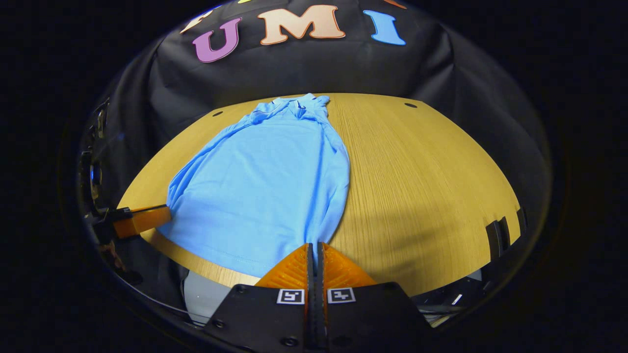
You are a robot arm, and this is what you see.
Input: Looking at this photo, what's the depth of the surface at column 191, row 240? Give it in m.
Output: 0.154 m
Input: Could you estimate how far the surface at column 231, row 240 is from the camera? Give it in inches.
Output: 6.3 in
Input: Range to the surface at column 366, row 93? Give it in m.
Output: 0.597 m
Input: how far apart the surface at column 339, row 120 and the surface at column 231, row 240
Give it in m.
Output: 0.367 m
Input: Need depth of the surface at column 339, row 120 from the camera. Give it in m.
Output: 0.366 m
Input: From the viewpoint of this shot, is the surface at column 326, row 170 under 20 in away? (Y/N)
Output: Y
